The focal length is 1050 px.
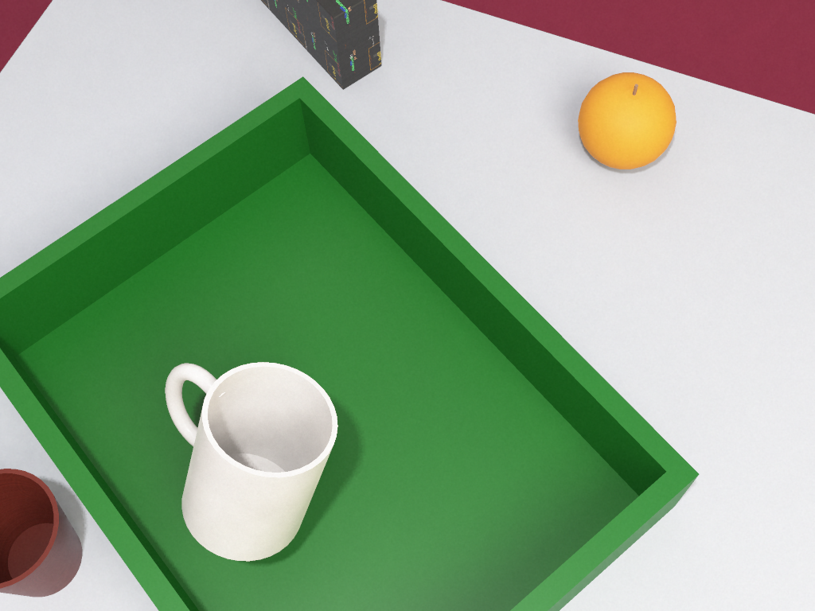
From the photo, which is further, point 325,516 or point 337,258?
point 337,258

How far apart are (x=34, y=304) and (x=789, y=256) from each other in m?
0.553

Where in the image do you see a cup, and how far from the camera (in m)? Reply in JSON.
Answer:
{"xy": [33, 538], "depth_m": 0.708}

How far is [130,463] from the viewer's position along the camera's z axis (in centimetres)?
73.0

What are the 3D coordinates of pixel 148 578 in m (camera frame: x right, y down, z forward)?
(-0.154, 0.162, 0.623)

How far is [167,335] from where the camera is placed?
77.2 centimetres

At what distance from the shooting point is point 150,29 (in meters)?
0.903

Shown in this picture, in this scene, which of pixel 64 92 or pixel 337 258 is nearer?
pixel 337 258

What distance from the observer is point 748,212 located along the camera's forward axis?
0.808 meters

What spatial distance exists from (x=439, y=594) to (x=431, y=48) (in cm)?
45.1

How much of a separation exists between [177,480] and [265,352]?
0.110 m

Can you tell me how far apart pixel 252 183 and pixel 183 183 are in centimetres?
7.3

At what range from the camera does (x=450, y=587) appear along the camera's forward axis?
0.687 m

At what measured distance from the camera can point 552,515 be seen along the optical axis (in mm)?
706

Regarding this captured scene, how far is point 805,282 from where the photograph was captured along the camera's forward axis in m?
0.781

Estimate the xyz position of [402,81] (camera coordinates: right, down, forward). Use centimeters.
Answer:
(-0.4, -18.6, 87.1)

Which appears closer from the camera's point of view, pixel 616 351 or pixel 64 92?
pixel 616 351

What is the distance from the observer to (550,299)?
78.0cm
